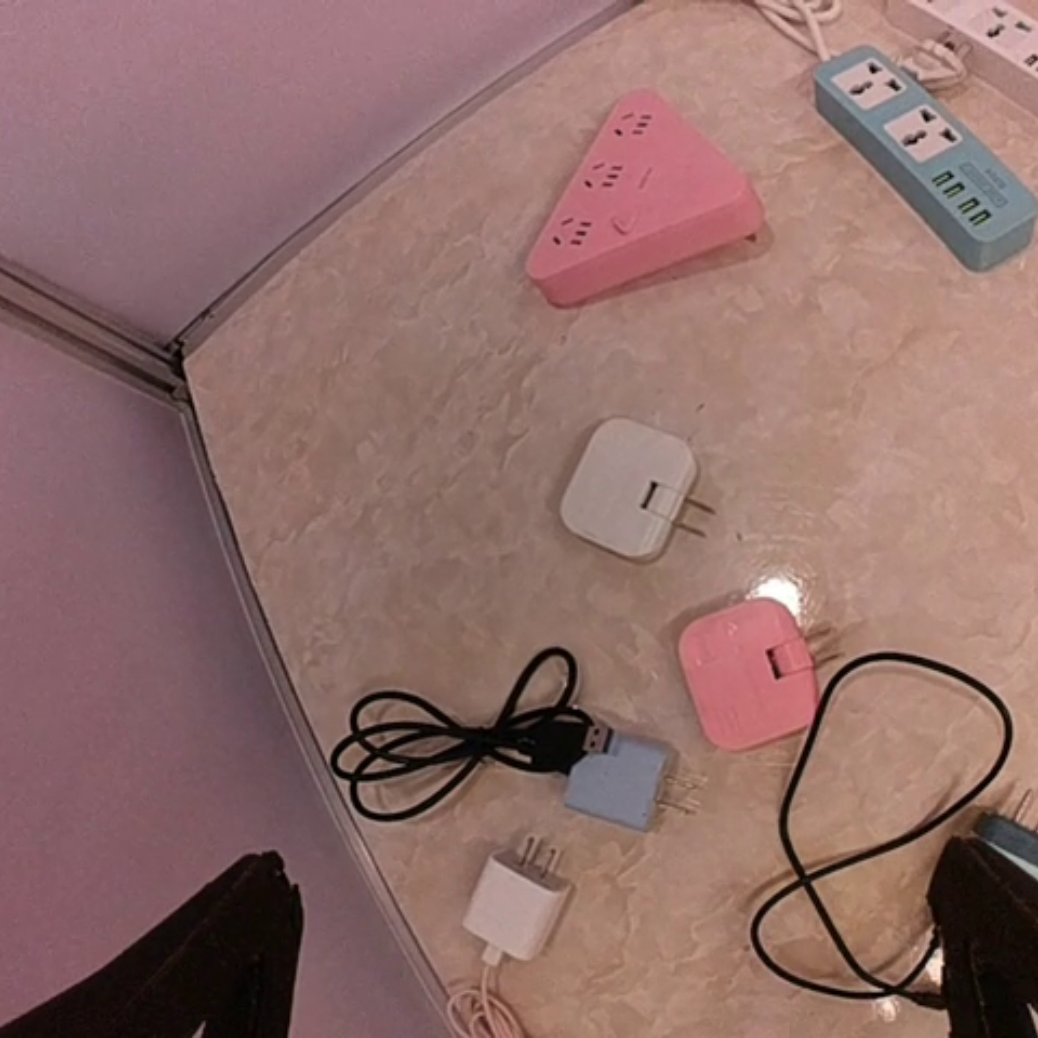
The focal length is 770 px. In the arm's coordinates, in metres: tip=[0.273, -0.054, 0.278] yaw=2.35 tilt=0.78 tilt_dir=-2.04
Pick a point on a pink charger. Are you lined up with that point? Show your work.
Pink charger: at (744, 654)
Where the gripper would land if it went straight down: (779, 774)
Gap right in the image ≈ -0.012 m
Gap up in the image ≈ 0.058 m
Image right, in the arm's axes = (cos(yaw), sin(yaw)) = (cos(2.35), sin(2.35)) = (-0.703, 0.711)
Image up, in the arm's axes = (-sin(yaw), cos(yaw)) = (-0.711, -0.703)
Move = gap right · image right + gap up · image up = -0.012 · (-0.703, 0.711) + 0.058 · (-0.711, -0.703) = (-0.033, -0.049) m
Target = tip + move = (0.273, -0.054) + (-0.033, -0.049) = (0.240, -0.103) m
Distance to move = √((-0.033)² + (-0.049)²) = 0.059 m
Lined up (within 0.02 m)? 0.059 ≥ 0.02, so no
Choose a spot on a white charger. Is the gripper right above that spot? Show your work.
White charger: at (626, 498)
Where the gripper would land if it went straight down: (779, 774)
Gap right in the image ≈ -0.067 m
Gap up in the image ≈ 0.139 m
Image right, in the arm's axes = (cos(yaw), sin(yaw)) = (cos(2.35), sin(2.35)) = (-0.703, 0.711)
Image up, in the arm's axes = (-sin(yaw), cos(yaw)) = (-0.711, -0.703)
Move = gap right · image right + gap up · image up = -0.067 · (-0.703, 0.711) + 0.139 · (-0.711, -0.703) = (-0.052, -0.145) m
Target = tip + move = (0.273, -0.054) + (-0.052, -0.145) = (0.221, -0.199) m
Distance to move = √((-0.052)² + (-0.145)²) = 0.154 m
Lined up (within 0.02 m)? 0.154 ≥ 0.02, so no
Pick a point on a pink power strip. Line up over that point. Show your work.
Pink power strip: at (654, 195)
Where the gripper would land if it went straight down: (779, 774)
Gap right in the image ≈ -0.037 m
Gap up in the image ≈ 0.300 m
Image right, in the arm's axes = (cos(yaw), sin(yaw)) = (cos(2.35), sin(2.35)) = (-0.703, 0.711)
Image up, in the arm's axes = (-sin(yaw), cos(yaw)) = (-0.711, -0.703)
Move = gap right · image right + gap up · image up = -0.037 · (-0.703, 0.711) + 0.300 · (-0.711, -0.703) = (-0.187, -0.237) m
Target = tip + move = (0.273, -0.054) + (-0.187, -0.237) = (0.086, -0.291) m
Distance to move = √((-0.187)² + (-0.237)²) = 0.302 m
Lined up to begin with (within 0.02 m)? 0.302 ≥ 0.02, so no
